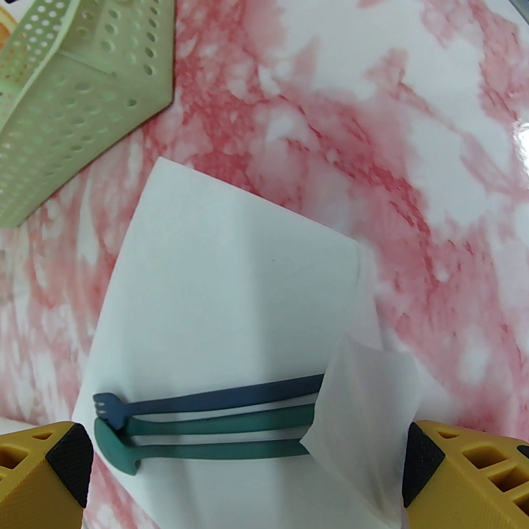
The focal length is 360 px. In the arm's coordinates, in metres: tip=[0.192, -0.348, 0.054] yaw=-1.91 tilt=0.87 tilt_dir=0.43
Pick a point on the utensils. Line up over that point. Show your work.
Utensils: pixel (220, 423)
Going straight down, the gripper lands at: (300, 403)
Gap right in the image ≈ -0.038 m
Gap up in the image ≈ -0.015 m
Image right, in the arm's axes = (cos(yaw), sin(yaw)) = (cos(-1.91), sin(-1.91)) = (-0.333, -0.943)
Image up, in the arm's axes = (-sin(yaw), cos(yaw)) = (0.943, -0.333)
Move = gap right · image right + gap up · image up = -0.038 · (-0.333, -0.943) + (-0.015) · (0.943, -0.333) = (-0.001, 0.041) m
Goal = tip + move = (0.192, -0.348) + (-0.001, 0.041) = (0.191, -0.307) m
Length of the move = √((-0.001)² + 0.041²) = 0.041 m
Already lined up (within 0.02 m)? 0.041 ≥ 0.02, so no
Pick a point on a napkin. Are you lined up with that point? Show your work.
Napkin: pixel (230, 296)
Going straight down, the gripper lands at: (300, 403)
Gap right in the image ≈ -0.034 m
Gap up in the image ≈ 0.042 m
Image right, in the arm's axes = (cos(yaw), sin(yaw)) = (cos(-1.91), sin(-1.91)) = (-0.333, -0.943)
Image up, in the arm's axes = (-sin(yaw), cos(yaw)) = (0.943, -0.333)
Move = gap right · image right + gap up · image up = -0.034 · (-0.333, -0.943) + 0.042 · (0.943, -0.333) = (0.051, 0.018) m
Goal = tip + move = (0.192, -0.348) + (0.051, 0.018) = (0.243, -0.330) m
Length of the move = √(0.051² + 0.018²) = 0.054 m
Lined up (within 0.02 m)? 0.054 ≥ 0.02, so no
